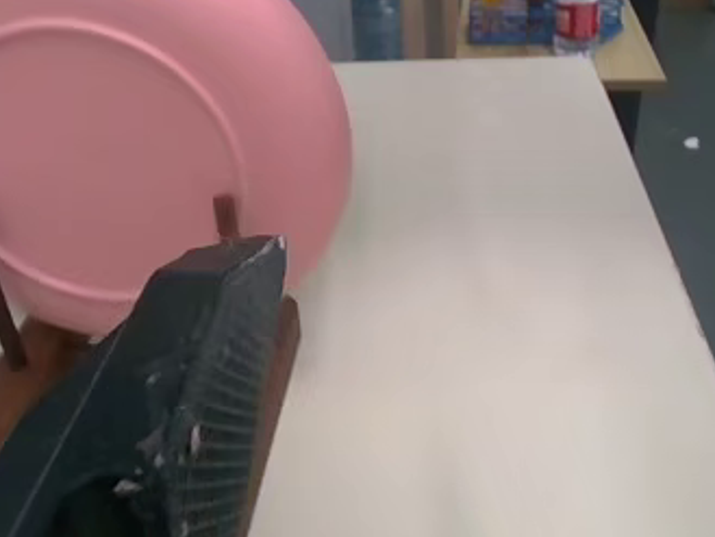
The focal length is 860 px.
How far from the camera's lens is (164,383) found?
0.070 meters

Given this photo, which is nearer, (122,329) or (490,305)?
(122,329)

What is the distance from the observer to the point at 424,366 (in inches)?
14.79

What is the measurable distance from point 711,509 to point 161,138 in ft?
0.756

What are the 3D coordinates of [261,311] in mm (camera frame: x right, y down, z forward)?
(-10, 5, 94)

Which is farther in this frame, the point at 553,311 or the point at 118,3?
the point at 553,311

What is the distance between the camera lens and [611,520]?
0.295 meters

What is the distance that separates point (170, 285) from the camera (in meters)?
0.084

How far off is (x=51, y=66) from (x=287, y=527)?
0.580ft

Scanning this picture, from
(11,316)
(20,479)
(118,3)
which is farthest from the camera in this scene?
(11,316)

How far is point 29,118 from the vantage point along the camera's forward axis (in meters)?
0.299

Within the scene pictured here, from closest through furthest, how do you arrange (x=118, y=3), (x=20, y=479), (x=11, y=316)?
(x=20, y=479) → (x=118, y=3) → (x=11, y=316)

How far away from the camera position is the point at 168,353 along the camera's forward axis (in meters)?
0.073

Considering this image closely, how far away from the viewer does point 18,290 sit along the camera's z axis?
341 millimetres

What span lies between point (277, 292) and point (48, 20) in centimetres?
21.2

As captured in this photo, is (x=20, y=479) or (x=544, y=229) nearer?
(x=20, y=479)

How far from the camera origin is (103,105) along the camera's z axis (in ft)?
0.964

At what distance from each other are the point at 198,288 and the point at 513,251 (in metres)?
0.368

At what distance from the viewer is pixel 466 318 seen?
0.399 metres

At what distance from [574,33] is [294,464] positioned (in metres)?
0.931

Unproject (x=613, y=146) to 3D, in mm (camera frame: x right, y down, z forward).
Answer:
(159, -75, 514)

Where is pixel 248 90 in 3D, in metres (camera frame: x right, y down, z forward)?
(-0.035, -0.059, 0.288)

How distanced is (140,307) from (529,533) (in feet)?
0.808
